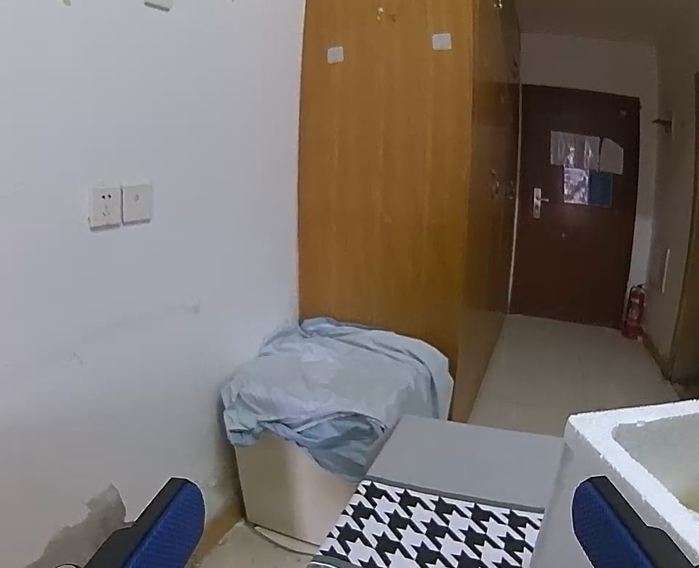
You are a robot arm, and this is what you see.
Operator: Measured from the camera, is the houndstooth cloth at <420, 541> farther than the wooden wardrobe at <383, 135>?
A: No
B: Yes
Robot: A: No
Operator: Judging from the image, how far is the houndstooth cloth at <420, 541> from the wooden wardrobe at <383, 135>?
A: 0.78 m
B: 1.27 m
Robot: B: 1.27 m
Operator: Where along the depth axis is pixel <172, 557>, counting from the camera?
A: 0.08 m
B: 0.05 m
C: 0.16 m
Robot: A: 0.08 m
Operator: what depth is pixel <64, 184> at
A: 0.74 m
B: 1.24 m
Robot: A: 0.74 m
